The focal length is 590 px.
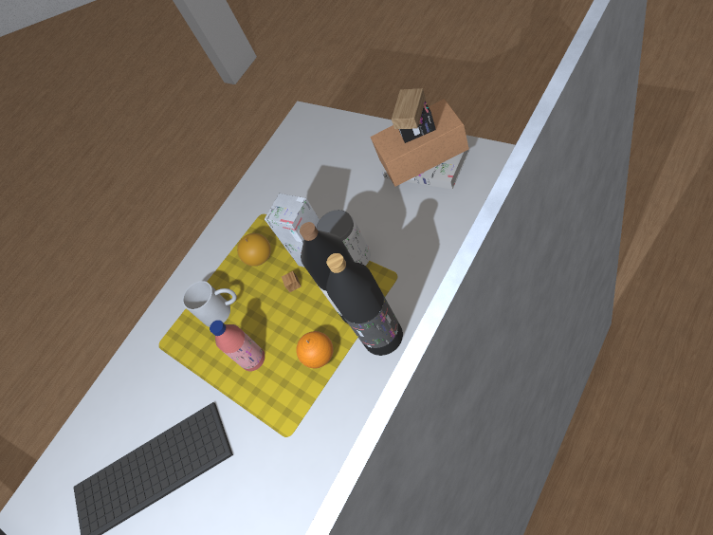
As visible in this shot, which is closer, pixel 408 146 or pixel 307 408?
pixel 307 408

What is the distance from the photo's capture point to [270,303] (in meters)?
1.40

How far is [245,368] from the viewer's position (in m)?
1.30

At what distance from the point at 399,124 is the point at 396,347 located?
48.5 centimetres

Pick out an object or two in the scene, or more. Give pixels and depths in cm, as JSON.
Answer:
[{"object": "block", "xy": [409, 108], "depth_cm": 129.6}, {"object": "bottle", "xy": [363, 305], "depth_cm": 106.6}, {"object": "mug", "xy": [213, 305], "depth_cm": 135.8}, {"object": "box", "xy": [423, 147], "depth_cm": 136.0}]

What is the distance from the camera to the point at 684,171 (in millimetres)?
2155

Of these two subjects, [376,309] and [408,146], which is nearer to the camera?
[376,309]

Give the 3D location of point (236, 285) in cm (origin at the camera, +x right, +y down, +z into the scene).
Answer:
(-29.5, 4.6, 145.5)

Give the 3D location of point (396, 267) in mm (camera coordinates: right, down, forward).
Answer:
(91, -1, 1342)

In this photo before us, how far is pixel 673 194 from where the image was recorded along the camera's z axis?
2120 mm

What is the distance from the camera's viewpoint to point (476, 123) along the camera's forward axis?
2573 millimetres

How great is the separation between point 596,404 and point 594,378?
0.282 ft

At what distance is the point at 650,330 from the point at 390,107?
151.6 cm

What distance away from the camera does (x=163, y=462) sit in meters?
1.25

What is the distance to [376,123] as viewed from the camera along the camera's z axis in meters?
1.60

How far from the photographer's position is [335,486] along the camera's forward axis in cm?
56.6

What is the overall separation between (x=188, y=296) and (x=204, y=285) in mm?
46

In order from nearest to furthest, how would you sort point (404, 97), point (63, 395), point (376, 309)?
1. point (376, 309)
2. point (404, 97)
3. point (63, 395)
